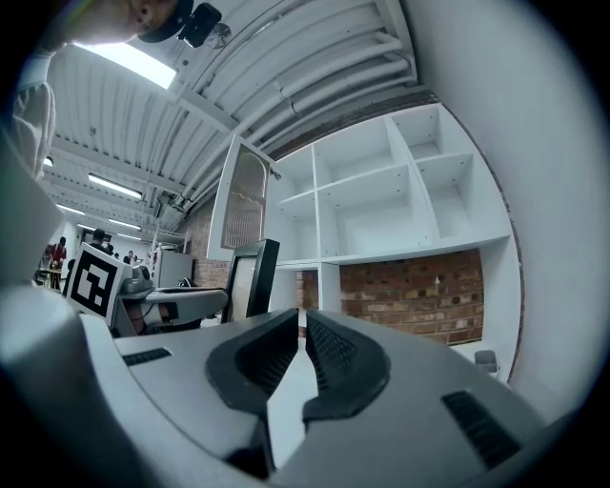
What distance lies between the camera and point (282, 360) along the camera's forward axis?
0.273ft

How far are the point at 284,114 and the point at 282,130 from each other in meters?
0.18

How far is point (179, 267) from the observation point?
1804 millimetres

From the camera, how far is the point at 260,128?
1154 millimetres

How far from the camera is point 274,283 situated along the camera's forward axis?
67.7cm

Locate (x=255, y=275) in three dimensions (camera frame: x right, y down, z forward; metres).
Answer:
(-0.042, 0.030, 0.118)

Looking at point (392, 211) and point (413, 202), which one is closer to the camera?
point (413, 202)

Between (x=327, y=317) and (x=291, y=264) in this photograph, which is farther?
(x=291, y=264)

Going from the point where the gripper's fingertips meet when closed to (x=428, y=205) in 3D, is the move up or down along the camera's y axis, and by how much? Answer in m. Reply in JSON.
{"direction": "up", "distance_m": 0.168}

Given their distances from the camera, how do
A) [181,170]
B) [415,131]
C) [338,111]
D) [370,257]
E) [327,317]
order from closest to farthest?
[327,317] → [370,257] → [415,131] → [338,111] → [181,170]

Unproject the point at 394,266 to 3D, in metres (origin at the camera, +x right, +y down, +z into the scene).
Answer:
(0.450, 0.130, 0.652)

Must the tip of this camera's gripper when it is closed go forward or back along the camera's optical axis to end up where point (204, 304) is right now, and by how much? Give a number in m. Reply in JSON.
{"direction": "forward", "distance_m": 0.038}

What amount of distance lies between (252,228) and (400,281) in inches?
30.07

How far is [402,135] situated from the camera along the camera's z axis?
1.891 ft

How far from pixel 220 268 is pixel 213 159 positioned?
4.353 ft

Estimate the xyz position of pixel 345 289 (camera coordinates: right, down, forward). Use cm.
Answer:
(22.7, 27.1, 76.2)

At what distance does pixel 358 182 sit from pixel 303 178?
51.5 centimetres

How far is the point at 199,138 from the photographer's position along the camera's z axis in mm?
1436

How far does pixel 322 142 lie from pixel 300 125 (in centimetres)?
76.0

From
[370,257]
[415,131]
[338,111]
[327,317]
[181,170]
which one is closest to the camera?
[327,317]

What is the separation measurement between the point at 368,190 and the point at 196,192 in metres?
2.66

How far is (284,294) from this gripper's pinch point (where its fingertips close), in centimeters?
66.6

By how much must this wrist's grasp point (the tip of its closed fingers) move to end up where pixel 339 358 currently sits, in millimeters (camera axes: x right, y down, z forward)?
(27, 14, -39)

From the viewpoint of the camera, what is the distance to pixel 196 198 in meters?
2.18

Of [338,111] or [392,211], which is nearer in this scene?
[392,211]

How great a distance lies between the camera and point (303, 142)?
49.49 inches

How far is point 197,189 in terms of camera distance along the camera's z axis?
6.723 feet
